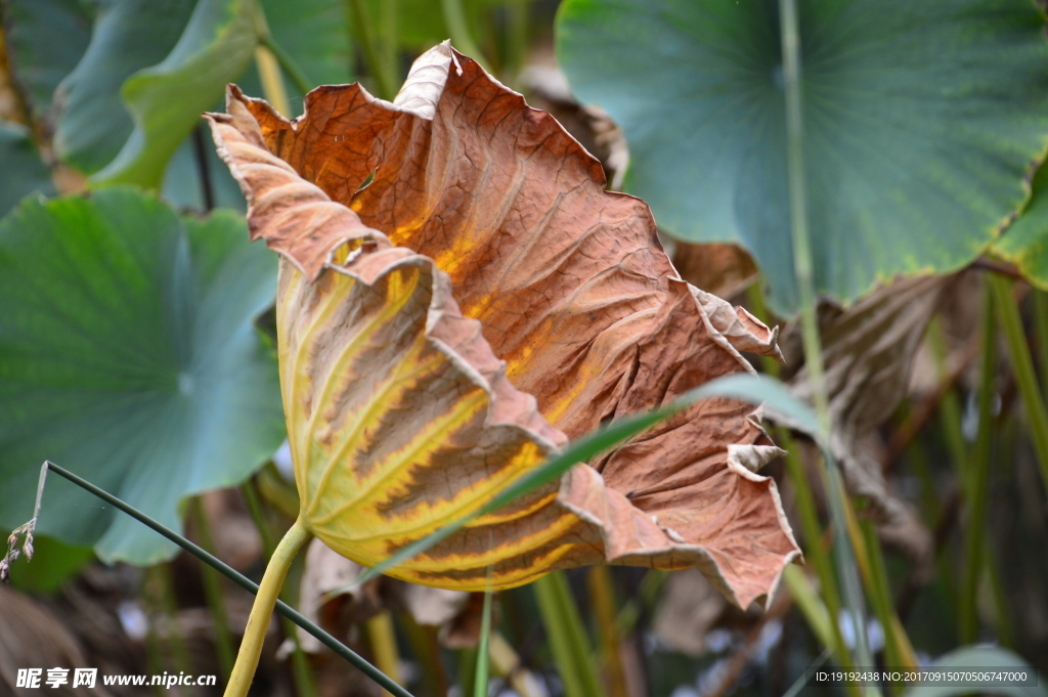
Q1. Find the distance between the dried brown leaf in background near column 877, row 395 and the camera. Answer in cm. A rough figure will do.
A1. The camera is 83 centimetres from the dried brown leaf in background near column 877, row 395.

